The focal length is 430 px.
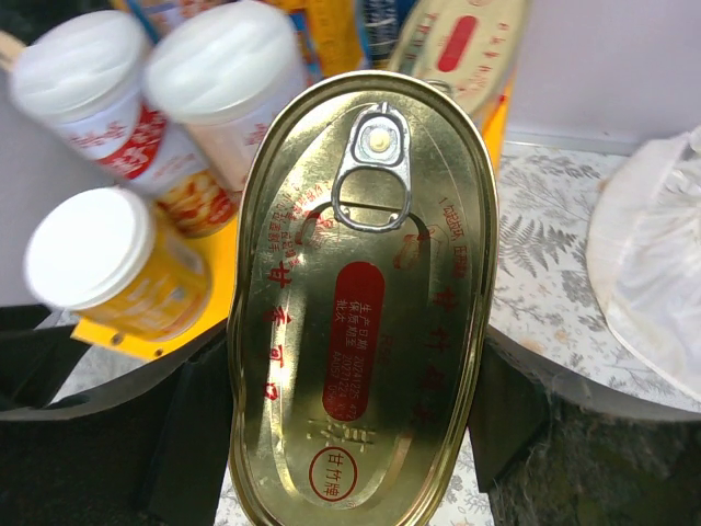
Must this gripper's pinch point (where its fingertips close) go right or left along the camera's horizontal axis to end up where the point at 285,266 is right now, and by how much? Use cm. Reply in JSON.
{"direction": "left", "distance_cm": 1.8}

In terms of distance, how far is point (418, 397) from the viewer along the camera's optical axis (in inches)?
4.53

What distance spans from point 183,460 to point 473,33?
0.281 m

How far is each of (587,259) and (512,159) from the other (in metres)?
0.196

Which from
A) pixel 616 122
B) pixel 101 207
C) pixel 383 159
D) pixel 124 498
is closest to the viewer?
pixel 124 498

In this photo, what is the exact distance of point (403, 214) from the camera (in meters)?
0.114

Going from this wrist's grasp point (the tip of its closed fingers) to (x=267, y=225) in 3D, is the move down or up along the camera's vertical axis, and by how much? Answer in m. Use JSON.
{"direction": "up", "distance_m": 0.030}

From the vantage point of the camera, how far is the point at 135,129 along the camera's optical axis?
20.4cm

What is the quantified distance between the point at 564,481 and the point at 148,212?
0.212 metres

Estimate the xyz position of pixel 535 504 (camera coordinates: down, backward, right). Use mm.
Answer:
(47, -85, 36)

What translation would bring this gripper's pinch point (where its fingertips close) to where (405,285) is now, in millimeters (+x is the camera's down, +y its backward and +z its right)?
(-14, 34, 14)

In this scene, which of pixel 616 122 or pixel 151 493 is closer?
pixel 151 493

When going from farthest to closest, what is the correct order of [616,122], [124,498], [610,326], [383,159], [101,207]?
[616,122] → [610,326] → [101,207] → [383,159] → [124,498]

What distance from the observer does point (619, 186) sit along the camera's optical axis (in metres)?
0.606

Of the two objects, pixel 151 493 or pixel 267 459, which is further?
pixel 267 459

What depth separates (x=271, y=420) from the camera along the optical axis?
118 mm

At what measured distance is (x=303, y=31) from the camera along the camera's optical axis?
21.4 centimetres

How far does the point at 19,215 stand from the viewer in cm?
66.3

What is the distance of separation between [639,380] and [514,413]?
0.528 m

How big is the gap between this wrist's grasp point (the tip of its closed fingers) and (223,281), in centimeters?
14.7

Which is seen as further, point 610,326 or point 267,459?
point 610,326

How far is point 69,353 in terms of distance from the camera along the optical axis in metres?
0.325

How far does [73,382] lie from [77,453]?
0.733 metres

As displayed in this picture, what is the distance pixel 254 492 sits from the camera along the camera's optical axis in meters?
0.119

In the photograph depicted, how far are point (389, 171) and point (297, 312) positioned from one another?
45mm

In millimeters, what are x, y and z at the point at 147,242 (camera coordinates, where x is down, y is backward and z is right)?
(-12, -208, -101)

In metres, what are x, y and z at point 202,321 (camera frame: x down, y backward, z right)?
(0.033, -0.261, -0.093)
